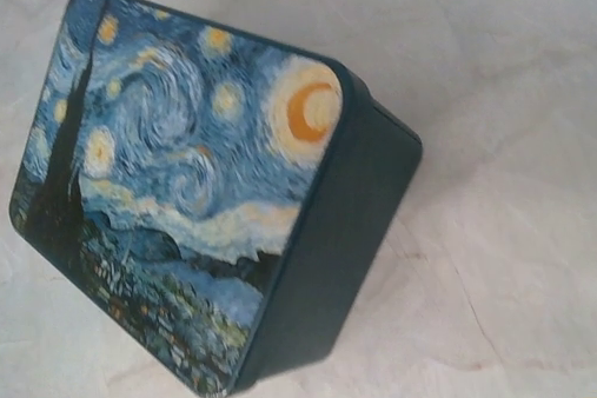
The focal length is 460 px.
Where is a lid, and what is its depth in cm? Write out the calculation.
Pixel: (179, 136)
Endpoints: (104, 308), (217, 28)
Span in pixels = √((217 − 104)² + (308 − 28)²) = 302 px
Actual span ≈ 12.5 cm
Distance from the camera = focal length × actual span ÷ span in pixels = 460 × 12.5 ÷ 302 = 19.0 cm
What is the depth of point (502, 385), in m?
0.190
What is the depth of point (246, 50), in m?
0.164
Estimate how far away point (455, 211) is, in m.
0.202
